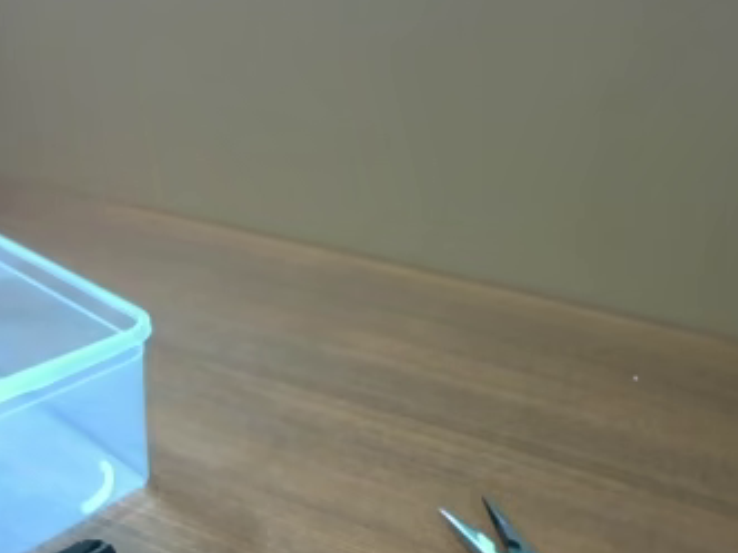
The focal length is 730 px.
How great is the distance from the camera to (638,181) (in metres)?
0.571

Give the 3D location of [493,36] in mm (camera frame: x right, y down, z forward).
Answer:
(103, -194, 587)

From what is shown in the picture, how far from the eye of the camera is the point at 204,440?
44.5 centimetres

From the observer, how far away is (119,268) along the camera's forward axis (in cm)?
68.0

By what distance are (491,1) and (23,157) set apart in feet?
1.916

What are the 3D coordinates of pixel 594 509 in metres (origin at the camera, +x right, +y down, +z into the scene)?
(0.126, 0.131, 0.386)

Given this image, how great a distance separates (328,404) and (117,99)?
471 millimetres

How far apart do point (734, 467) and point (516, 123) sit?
325 millimetres

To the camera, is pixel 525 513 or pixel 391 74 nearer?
pixel 525 513

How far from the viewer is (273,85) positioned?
27.64 inches

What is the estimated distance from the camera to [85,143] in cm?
84.0

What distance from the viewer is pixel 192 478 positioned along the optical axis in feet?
1.358

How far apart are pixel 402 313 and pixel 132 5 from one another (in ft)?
1.331

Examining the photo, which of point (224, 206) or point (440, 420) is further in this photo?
point (224, 206)

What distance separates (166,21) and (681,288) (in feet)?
1.766

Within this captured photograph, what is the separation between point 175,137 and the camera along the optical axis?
77.9cm

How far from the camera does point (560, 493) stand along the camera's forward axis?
39.8 cm

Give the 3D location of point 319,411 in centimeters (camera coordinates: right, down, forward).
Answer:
(-3.0, 8.8, 47.5)

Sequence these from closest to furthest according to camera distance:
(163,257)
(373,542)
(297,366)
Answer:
1. (373,542)
2. (297,366)
3. (163,257)

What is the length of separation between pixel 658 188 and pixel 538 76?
133mm

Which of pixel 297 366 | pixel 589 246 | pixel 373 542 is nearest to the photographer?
pixel 373 542

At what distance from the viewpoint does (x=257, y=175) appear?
2.454 ft

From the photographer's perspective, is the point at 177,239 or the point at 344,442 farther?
the point at 177,239
